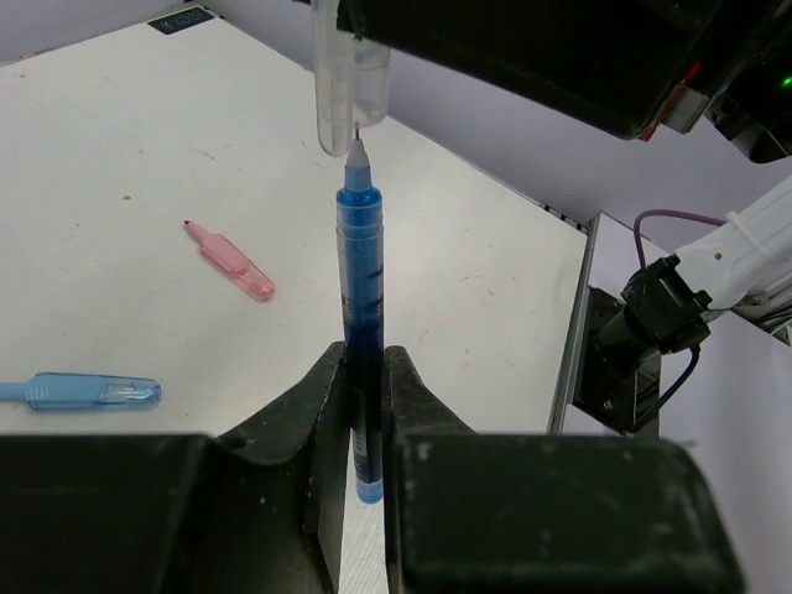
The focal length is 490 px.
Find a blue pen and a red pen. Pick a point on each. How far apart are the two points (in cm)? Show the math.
Blue pen: pixel (359, 201), depth ≈ 9.7 cm
Red pen: pixel (218, 250), depth ≈ 46.6 cm
Gap across the image ≈ 15.9 cm
Depth gap = 46.6 - 9.7 = 36.9 cm
Distance = sqrt(gap across the image^2 + depth gap^2) = sqrt(15.9^2 + 36.9^2) = 40.2 cm
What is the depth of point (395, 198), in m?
0.626
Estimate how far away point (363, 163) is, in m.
0.094
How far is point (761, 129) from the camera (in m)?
0.198
